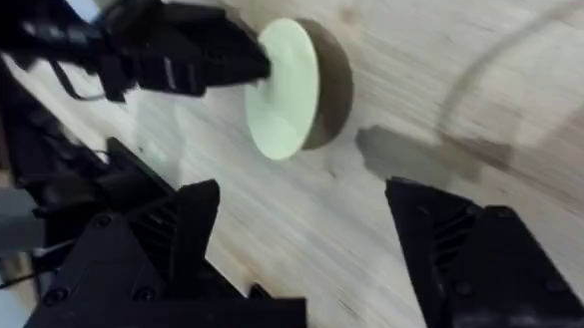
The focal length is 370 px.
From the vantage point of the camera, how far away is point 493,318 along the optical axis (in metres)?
0.141

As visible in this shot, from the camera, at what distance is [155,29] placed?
29.2 cm

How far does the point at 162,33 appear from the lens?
28.9 centimetres

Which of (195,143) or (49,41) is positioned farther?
(195,143)

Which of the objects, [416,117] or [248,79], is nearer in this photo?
[416,117]

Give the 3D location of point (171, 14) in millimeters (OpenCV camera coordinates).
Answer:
(-102, -127, 311)

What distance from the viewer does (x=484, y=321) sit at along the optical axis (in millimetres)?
139

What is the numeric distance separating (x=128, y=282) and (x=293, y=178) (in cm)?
24.7

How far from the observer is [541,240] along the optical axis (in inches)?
9.08

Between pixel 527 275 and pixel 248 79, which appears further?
pixel 248 79

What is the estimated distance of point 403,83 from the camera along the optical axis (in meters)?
0.260

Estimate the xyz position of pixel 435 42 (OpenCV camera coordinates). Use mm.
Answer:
(95, -80, 238)

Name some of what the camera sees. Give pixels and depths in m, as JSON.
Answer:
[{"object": "plate", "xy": [282, 88], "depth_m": 0.311}]

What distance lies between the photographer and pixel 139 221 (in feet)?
0.491

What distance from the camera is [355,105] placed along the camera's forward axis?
289 mm

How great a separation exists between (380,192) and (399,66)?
102 millimetres

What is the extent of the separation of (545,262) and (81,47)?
1.105ft

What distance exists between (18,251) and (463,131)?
1.506 ft
